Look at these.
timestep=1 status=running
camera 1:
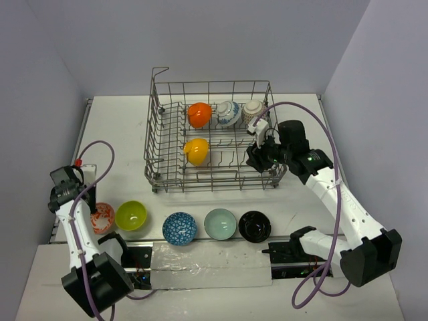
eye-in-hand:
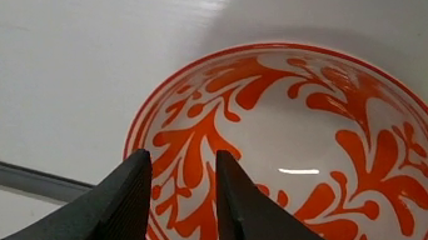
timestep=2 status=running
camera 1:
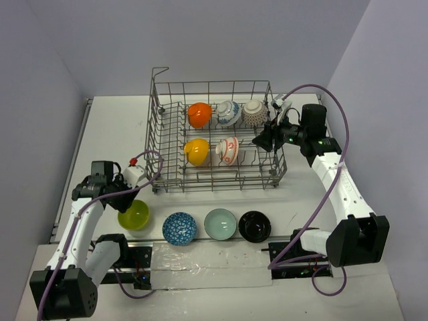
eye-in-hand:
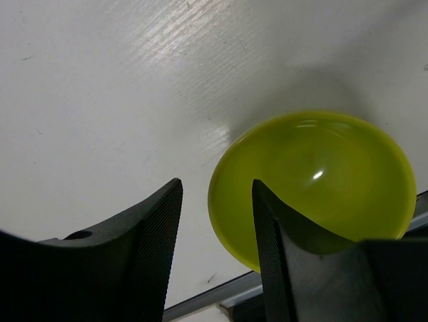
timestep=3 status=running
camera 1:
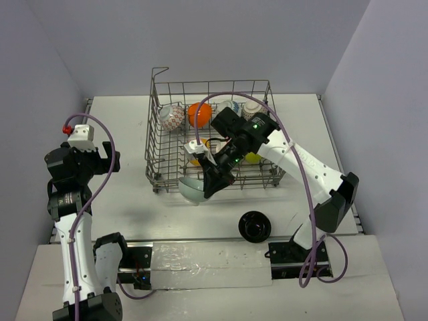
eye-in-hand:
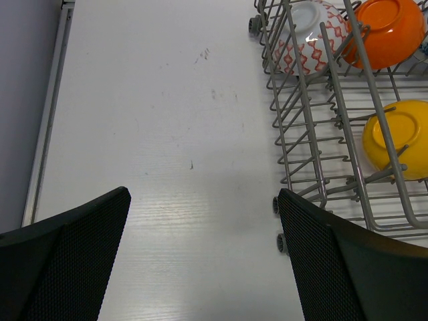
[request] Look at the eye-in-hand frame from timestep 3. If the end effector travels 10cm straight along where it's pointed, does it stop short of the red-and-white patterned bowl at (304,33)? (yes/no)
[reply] Yes
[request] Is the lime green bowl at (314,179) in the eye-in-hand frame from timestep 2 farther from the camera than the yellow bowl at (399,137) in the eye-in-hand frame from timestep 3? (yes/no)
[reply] No
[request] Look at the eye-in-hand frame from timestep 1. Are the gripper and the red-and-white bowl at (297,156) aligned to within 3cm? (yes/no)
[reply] No
